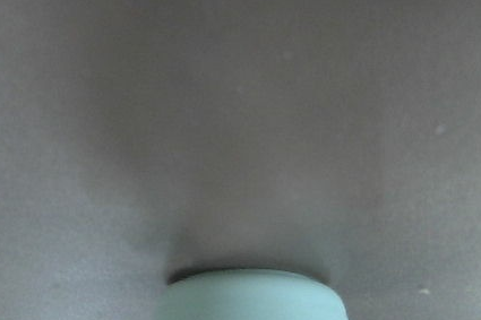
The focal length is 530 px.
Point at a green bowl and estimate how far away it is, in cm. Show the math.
Position in the image: (217, 314)
Edge pixels: (155, 314), (345, 314)
Apparent size = 345 - 155 = 190 px
Physical size ≈ 5.5 cm
Depth = focal length · physical size / apparent size = 530 · 5.5 / 190 = 15.3 cm
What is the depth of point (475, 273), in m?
0.148
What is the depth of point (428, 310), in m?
0.185
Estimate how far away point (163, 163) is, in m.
0.097
